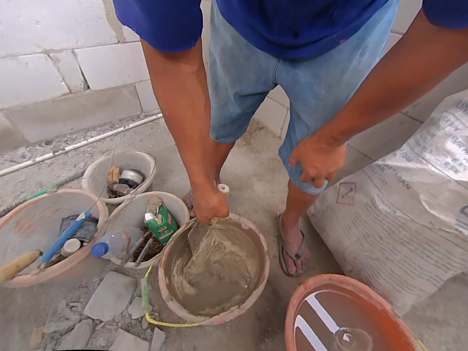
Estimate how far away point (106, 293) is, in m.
0.579
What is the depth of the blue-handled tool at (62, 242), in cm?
48.7
